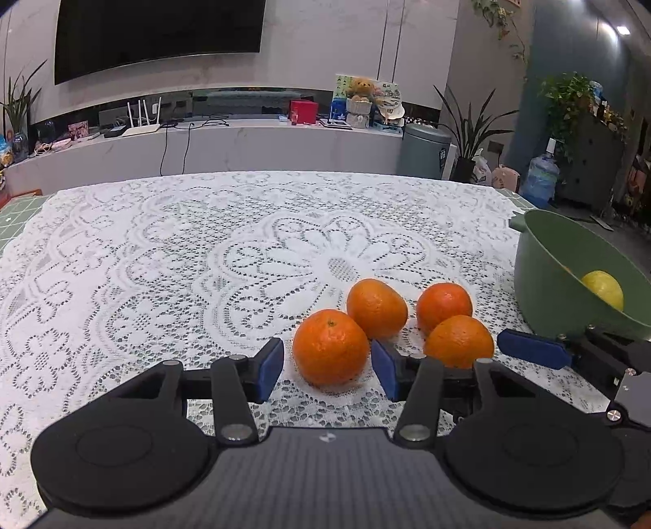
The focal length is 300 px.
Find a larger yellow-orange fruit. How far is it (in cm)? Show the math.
Position in the image: (330, 346)
Edges: (314, 313), (345, 382)
Size in the image = sqrt((345 - 314)^2 + (382 - 313)^2) = 76 px
True size: about 4.5 cm
Distance from the camera = focal length * true size / size in the image = 300 * 4.5 / 76 = 17.8 cm
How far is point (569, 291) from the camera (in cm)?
17.4
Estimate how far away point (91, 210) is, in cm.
33.5
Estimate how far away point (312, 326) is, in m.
0.175
